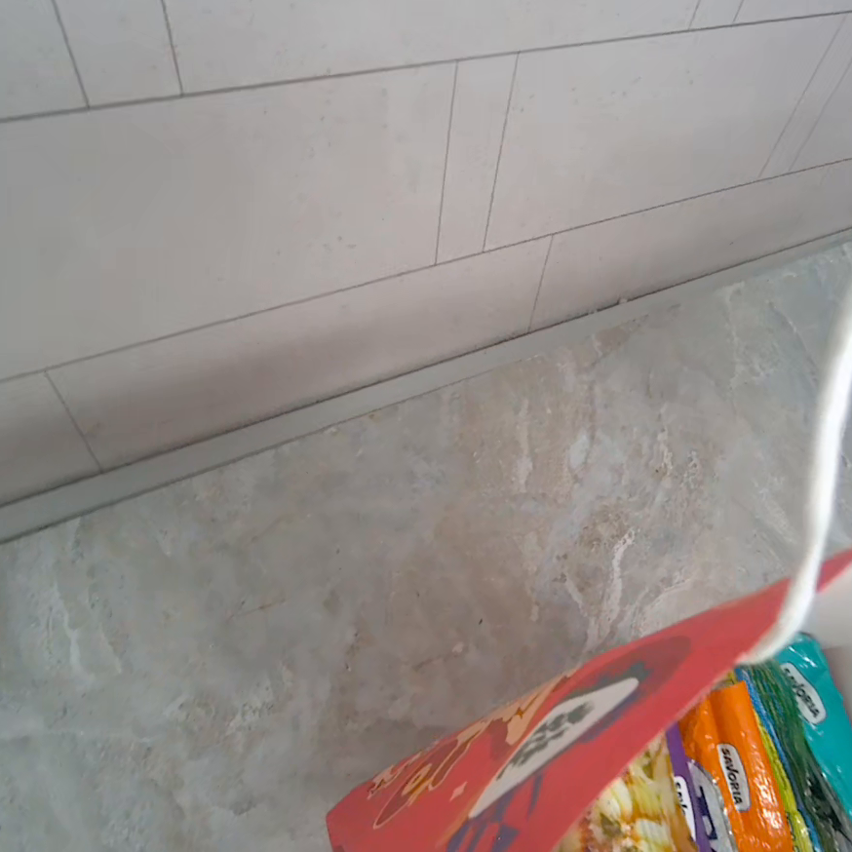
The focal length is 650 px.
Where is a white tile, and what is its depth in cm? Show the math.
Position in the image: (1, 251)
Opposite edges: (82, 113), (115, 348)
Span in the image = sqrt((115 - 82)**2 + (348 - 113)**2) = 237 px
Actual span ~ 11.3 cm
Distance from the camera = focal length * actual span / span in the image = 650 * 11.3 / 237 = 31.0 cm
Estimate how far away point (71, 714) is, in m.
0.335
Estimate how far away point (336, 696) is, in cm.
36.4
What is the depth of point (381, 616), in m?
0.389
